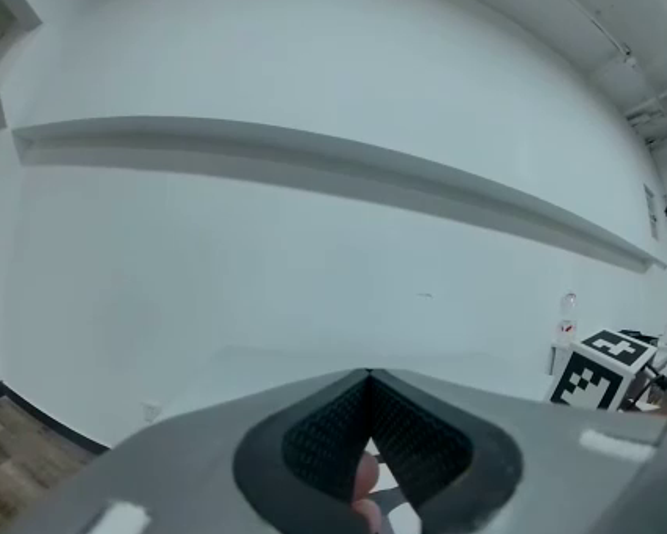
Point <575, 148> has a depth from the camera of 88.7 cm.
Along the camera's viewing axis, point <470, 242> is 91.2 cm out.
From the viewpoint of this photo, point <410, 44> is 76.5 cm away.
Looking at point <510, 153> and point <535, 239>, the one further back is point <535, 239>.
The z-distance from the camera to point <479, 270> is 91.3 cm.
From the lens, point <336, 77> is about 71.7 cm away.
